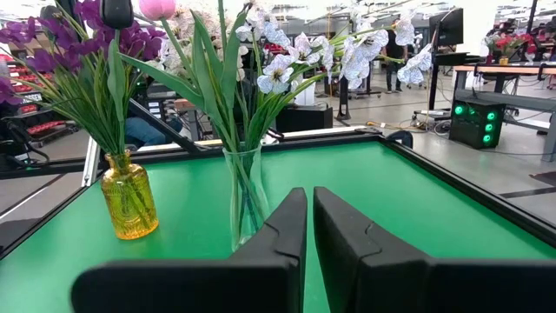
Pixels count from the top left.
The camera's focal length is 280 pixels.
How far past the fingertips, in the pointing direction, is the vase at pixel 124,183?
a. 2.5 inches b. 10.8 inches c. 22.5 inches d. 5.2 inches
b
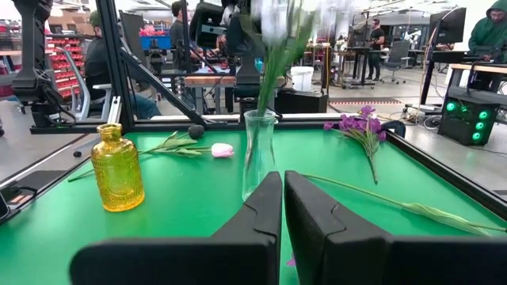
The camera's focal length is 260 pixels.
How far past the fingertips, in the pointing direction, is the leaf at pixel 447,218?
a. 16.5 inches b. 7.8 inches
b
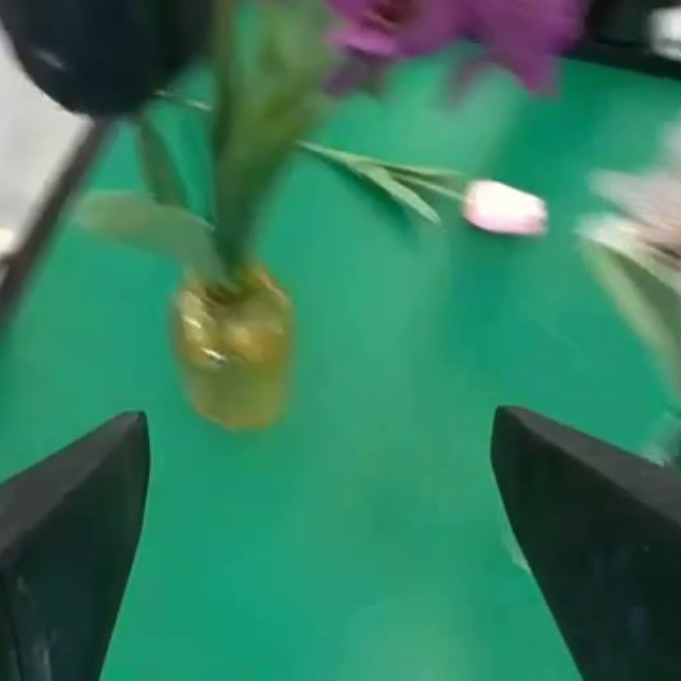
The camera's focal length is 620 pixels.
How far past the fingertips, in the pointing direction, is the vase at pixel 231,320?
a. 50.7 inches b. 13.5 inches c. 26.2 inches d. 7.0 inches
d
